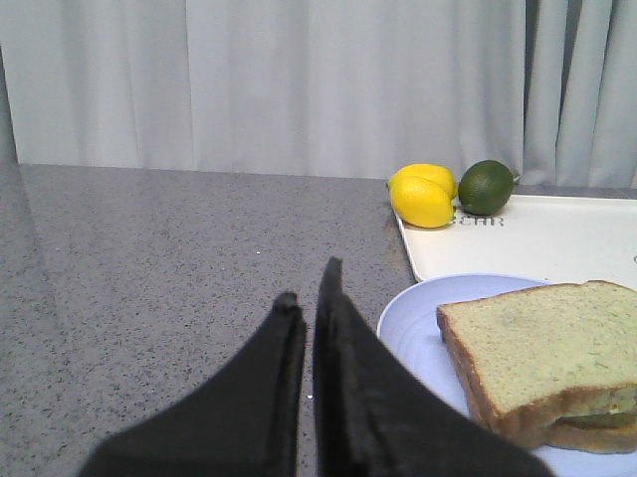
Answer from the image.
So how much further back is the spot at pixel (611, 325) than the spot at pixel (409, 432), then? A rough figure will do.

The gap is 11 inches.

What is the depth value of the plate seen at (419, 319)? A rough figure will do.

About 16 inches.

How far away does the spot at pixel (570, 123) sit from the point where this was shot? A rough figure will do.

29 inches, roughly.

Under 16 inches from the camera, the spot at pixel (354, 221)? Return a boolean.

false

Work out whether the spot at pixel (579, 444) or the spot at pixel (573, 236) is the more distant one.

The spot at pixel (573, 236) is the more distant one.

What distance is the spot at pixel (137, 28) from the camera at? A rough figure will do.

Its depth is about 28 inches.

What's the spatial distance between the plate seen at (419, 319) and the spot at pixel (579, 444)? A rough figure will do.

My estimate is 6 inches.

